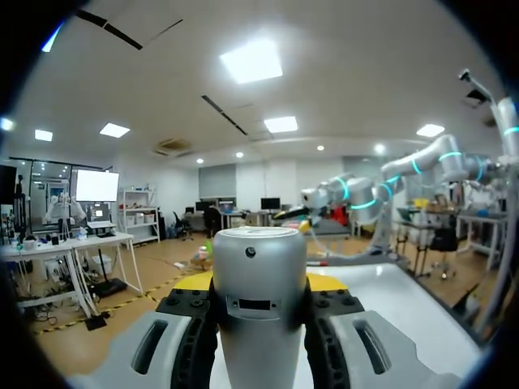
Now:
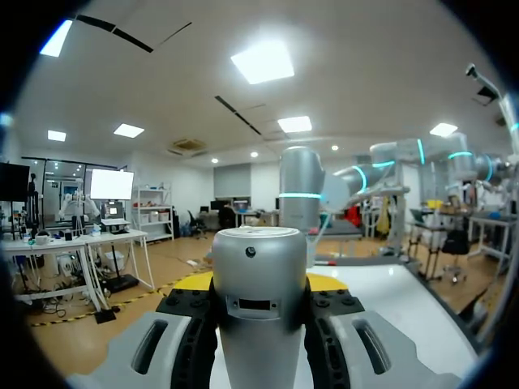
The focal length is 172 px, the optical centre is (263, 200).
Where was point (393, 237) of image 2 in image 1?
[381, 235]
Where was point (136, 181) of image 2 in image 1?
[122, 182]
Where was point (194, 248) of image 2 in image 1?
[180, 250]
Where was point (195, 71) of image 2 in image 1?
[184, 70]
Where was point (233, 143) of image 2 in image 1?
[219, 144]
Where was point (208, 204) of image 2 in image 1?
[193, 205]
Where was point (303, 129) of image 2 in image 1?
[289, 129]
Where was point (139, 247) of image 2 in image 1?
[125, 250]
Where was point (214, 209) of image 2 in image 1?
[199, 210]
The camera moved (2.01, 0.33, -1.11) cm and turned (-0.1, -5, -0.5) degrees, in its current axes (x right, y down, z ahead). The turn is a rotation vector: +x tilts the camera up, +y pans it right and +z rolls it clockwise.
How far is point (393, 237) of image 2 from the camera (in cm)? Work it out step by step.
In image 1: (381, 235)
Lens distortion: too large to triangulate
Depth ~ 180.2 cm
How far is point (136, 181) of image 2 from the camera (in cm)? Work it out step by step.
In image 1: (122, 182)
Lens distortion: too large to triangulate
Depth ~ 368.6 cm
